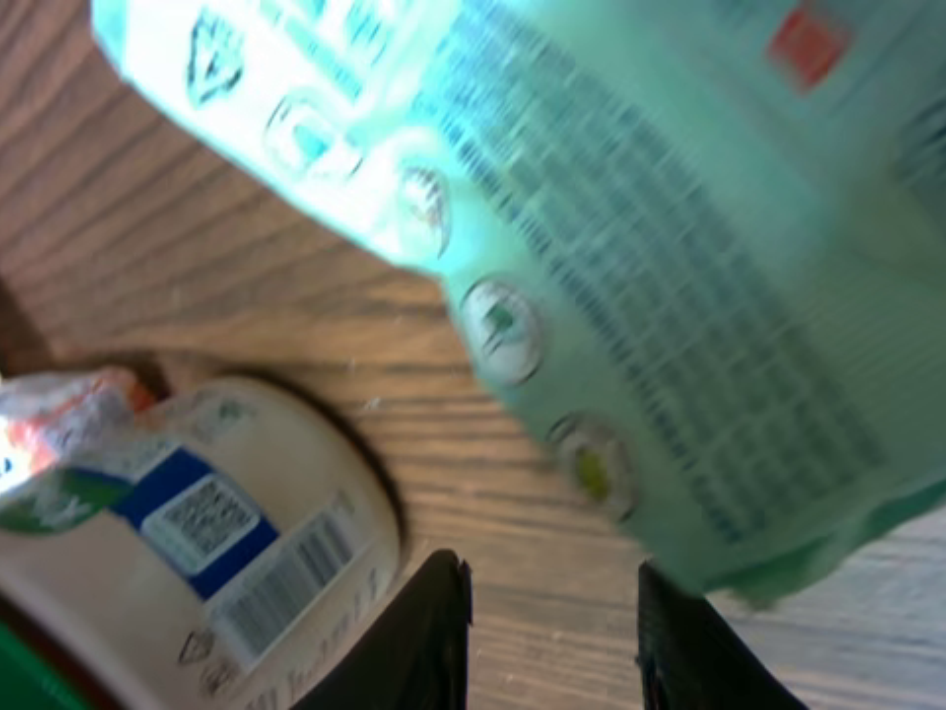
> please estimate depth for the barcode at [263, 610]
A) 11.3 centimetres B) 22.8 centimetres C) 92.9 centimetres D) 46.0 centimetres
A
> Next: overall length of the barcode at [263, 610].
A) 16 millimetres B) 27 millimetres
B
